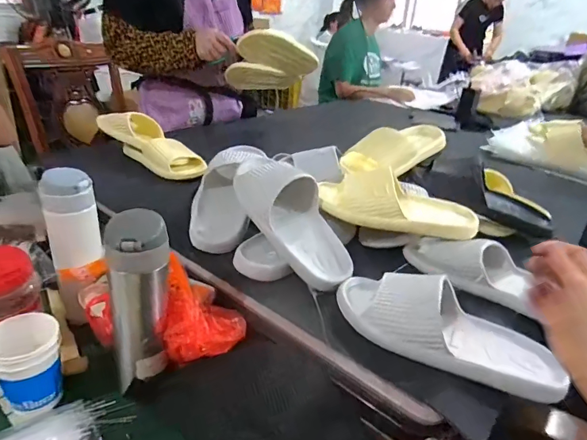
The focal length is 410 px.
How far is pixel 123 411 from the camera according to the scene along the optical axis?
45.7 centimetres

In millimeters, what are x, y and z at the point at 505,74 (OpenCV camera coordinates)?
(937, -646, 1835)

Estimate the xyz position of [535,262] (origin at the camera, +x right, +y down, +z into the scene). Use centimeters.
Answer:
(26.3, 4.6, 45.0)

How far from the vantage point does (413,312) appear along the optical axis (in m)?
0.47

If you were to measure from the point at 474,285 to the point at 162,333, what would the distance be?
413 mm

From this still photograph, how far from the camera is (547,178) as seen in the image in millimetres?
1105

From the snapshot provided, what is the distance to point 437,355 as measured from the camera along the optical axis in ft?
1.50

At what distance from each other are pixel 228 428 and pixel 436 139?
624 mm

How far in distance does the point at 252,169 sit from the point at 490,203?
45.1 centimetres

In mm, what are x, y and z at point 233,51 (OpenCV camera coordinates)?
(-160, -450, 1108)

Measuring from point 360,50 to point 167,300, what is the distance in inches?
77.10

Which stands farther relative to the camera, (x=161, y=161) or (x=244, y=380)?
(x=161, y=161)

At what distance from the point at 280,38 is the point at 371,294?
868 millimetres

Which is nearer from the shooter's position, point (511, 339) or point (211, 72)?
point (511, 339)

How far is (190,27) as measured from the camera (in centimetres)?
110.2

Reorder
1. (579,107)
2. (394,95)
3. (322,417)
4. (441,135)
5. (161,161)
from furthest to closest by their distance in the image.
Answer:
1. (579,107)
2. (394,95)
3. (161,161)
4. (441,135)
5. (322,417)

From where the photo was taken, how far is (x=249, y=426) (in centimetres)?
45.7

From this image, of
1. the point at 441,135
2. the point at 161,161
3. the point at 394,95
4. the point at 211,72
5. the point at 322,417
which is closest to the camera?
the point at 322,417

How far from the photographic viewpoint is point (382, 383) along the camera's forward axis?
0.44m

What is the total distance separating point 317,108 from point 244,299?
1.38m

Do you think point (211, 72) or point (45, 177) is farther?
point (211, 72)

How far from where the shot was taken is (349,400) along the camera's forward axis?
0.46 meters

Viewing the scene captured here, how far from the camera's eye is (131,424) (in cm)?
44.5
